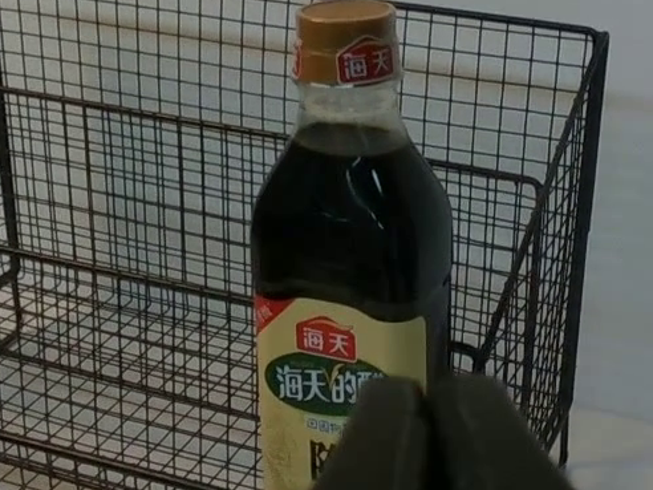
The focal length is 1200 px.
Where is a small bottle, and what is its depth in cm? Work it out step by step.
Position in the image: (352, 206)
Edge pixels: (251, 252), (450, 252)
Apparent size = 450 - 251 = 199 px
Real size ≈ 6.8 cm
Depth = focal length · real size / apparent size = 1200 · 6.8 / 199 = 41.0 cm
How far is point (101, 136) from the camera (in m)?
0.745
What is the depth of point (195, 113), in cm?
71.8
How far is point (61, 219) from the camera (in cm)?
77.9
